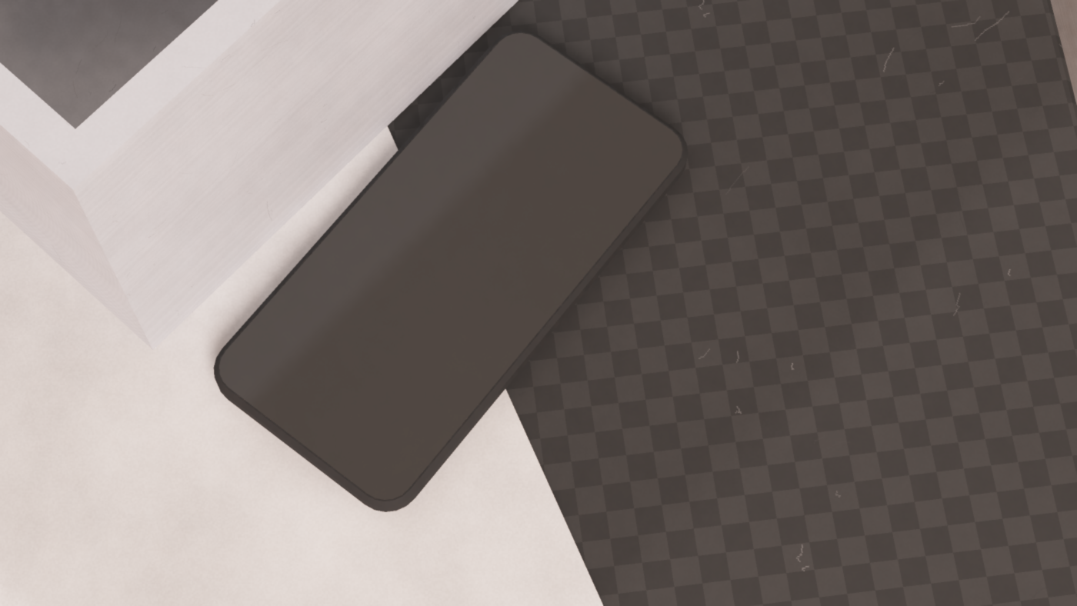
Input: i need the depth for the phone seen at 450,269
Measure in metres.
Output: About 0.630 m
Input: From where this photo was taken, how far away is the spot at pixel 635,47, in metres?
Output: About 0.670 m
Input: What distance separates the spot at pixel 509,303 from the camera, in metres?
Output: About 0.626 m
